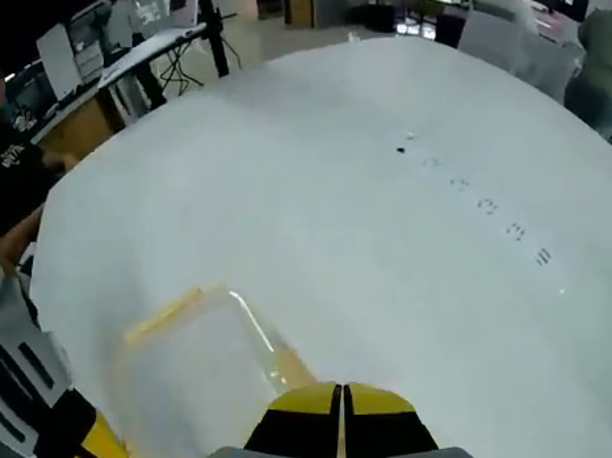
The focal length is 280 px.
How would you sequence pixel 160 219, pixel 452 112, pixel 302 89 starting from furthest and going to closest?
pixel 302 89 > pixel 452 112 > pixel 160 219

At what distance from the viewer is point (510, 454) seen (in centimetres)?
11.1

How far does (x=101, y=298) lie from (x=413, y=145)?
1.376 ft

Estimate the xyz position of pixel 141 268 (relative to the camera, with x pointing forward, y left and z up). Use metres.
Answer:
(0.262, 0.180, -0.037)

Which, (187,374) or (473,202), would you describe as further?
(473,202)

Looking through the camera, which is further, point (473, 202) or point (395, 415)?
point (473, 202)

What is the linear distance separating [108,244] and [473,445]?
1.424 feet

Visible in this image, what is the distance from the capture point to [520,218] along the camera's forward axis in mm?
242

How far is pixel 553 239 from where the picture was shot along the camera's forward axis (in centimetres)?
21.9

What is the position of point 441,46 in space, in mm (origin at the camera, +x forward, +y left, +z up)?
(691, -416, 622)

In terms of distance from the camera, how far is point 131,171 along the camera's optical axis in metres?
0.389

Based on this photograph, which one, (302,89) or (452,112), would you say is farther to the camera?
(302,89)

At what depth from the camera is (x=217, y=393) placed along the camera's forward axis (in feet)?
0.587

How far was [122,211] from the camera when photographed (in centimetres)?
32.8

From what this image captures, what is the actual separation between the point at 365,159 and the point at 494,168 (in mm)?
171

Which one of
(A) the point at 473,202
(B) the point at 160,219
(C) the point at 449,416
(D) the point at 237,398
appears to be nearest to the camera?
(C) the point at 449,416

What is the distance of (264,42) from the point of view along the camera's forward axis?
330.6 cm

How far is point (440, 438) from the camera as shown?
135 mm

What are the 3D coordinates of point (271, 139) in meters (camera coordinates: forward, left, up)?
(0.367, 0.049, 0.123)

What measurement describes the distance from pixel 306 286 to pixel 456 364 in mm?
136

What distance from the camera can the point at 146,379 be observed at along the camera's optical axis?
188 millimetres

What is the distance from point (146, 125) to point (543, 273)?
701 millimetres

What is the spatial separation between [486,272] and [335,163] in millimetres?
202
